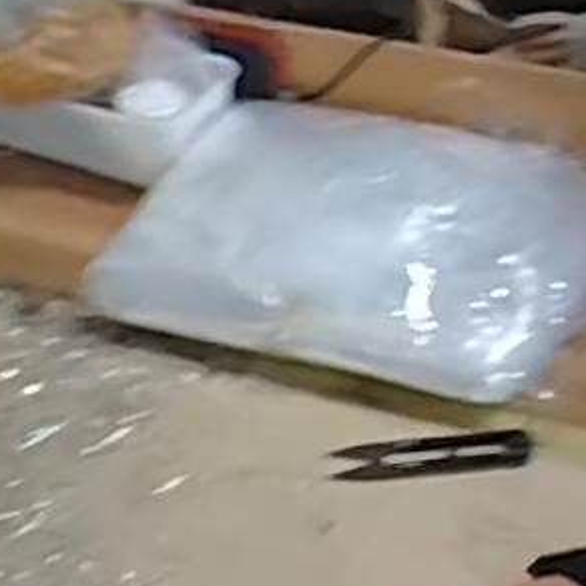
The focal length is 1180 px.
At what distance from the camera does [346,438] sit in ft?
1.983

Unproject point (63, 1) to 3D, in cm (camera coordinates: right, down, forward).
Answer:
(-14.0, -17.8, 72.3)

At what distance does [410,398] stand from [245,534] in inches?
4.35

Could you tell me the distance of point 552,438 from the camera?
587mm

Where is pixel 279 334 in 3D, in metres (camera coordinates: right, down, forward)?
(-0.007, 0.022, 0.634)

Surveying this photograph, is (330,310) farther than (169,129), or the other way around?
(169,129)

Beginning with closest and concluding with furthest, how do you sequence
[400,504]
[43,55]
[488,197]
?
1. [400,504]
2. [488,197]
3. [43,55]

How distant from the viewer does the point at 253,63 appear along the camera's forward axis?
0.774 metres

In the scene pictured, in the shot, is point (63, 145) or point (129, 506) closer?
point (129, 506)

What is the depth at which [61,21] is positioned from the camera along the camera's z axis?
2.366 ft

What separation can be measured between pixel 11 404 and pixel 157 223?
13.0 centimetres

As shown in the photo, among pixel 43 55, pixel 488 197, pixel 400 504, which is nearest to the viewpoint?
pixel 400 504

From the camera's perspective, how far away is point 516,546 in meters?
0.553

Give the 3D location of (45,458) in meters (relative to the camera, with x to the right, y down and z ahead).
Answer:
(-0.124, 0.083, 0.606)

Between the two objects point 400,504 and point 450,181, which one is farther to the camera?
point 450,181

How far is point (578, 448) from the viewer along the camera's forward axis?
1.917ft

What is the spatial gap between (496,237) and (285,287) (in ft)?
0.388

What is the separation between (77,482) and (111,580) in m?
0.064

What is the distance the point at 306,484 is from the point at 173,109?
0.263 meters

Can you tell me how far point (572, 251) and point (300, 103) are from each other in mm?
224

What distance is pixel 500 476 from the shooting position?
22.72 inches

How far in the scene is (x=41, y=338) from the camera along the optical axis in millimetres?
678

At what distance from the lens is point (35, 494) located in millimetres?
591
